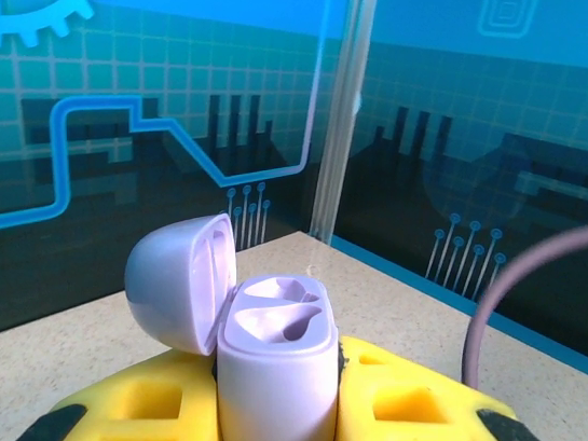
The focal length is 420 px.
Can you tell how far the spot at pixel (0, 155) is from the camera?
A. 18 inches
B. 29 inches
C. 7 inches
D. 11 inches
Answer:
A. 18 inches
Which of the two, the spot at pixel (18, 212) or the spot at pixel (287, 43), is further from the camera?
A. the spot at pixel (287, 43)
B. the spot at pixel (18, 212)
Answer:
A. the spot at pixel (287, 43)
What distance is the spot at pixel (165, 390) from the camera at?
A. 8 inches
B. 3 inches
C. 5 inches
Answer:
B. 3 inches
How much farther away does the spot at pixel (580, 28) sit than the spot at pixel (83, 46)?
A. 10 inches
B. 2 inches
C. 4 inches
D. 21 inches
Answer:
C. 4 inches
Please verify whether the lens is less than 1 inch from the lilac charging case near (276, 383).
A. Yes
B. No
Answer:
B. No
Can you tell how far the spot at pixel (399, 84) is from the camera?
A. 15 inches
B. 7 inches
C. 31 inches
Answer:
C. 31 inches
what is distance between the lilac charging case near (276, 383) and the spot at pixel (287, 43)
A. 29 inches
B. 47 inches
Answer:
A. 29 inches
